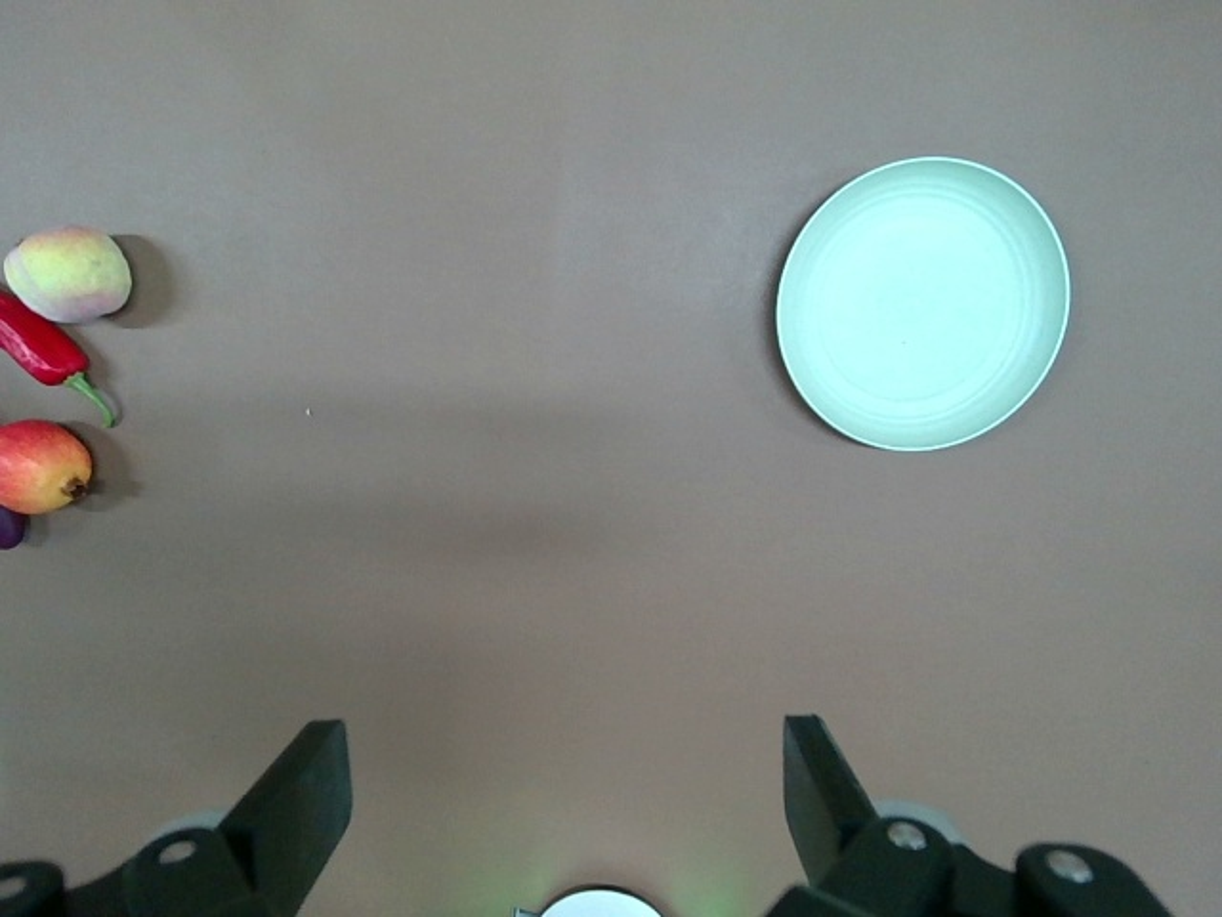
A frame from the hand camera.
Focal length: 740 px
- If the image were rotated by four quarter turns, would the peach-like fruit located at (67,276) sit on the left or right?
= left
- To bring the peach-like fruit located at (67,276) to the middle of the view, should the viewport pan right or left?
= left
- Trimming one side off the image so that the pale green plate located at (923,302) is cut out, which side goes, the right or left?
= right
